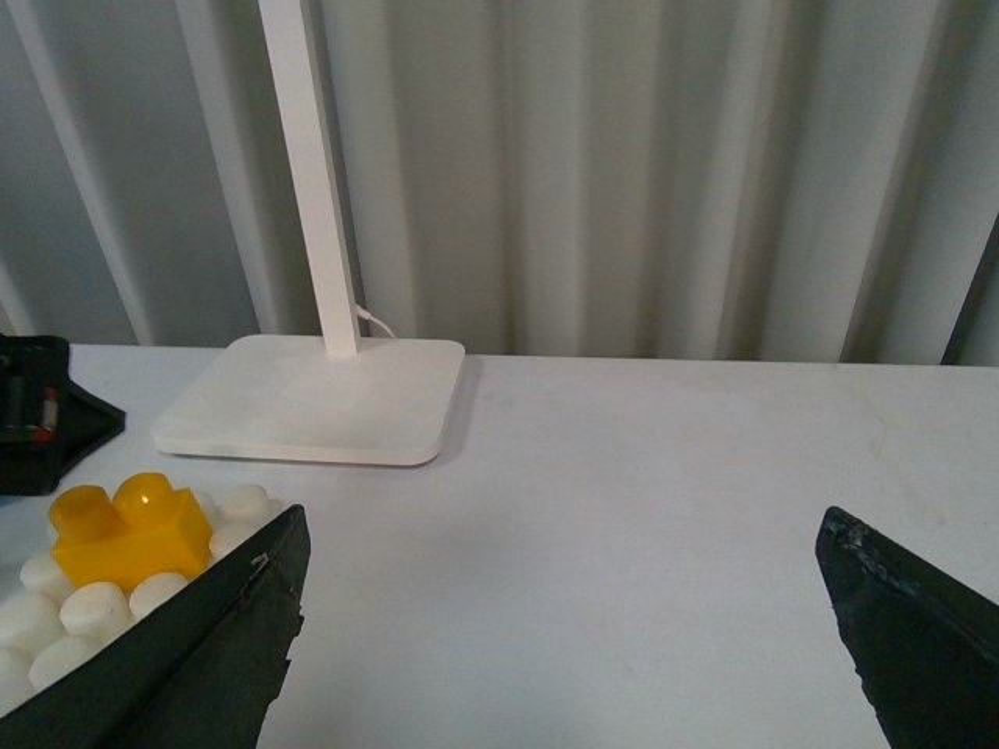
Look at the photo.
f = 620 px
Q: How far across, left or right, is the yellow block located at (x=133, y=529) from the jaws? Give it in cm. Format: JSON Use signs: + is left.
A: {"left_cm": 18.1}
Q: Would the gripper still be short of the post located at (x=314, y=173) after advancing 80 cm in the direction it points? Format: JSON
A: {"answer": false}
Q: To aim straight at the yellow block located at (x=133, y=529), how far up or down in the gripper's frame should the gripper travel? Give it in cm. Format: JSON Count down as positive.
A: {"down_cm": 13.5}
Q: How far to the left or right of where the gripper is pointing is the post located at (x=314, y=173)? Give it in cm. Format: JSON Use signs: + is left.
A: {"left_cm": 14.4}
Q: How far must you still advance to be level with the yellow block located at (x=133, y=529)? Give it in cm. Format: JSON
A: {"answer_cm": 13.9}
